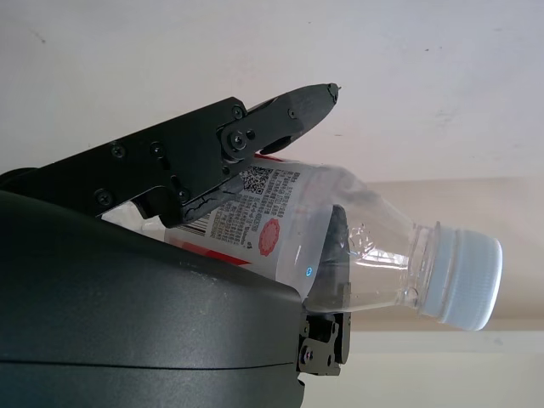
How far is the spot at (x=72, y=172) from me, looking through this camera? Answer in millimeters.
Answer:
71 millimeters
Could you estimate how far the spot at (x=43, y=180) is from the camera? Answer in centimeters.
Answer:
6.8 centimeters
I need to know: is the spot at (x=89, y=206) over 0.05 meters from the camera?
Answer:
yes
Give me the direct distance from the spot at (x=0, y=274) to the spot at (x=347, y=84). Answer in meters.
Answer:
0.299 meters
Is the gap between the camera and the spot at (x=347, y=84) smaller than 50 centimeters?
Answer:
yes
